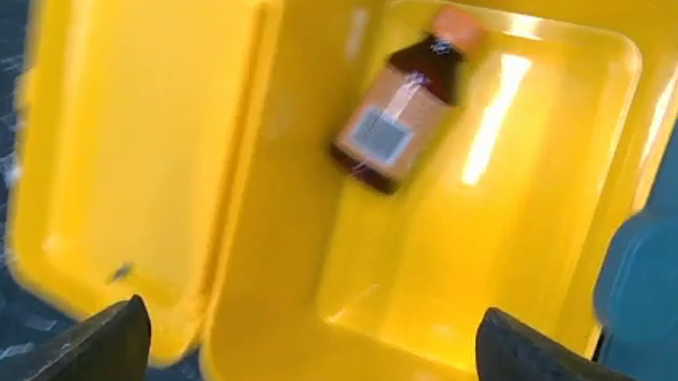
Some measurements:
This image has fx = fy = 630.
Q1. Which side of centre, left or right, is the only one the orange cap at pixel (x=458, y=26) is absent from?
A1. left

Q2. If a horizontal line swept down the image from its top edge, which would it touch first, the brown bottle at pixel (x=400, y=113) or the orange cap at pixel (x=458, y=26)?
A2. the orange cap

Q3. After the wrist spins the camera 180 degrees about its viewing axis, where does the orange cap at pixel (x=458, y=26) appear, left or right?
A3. left

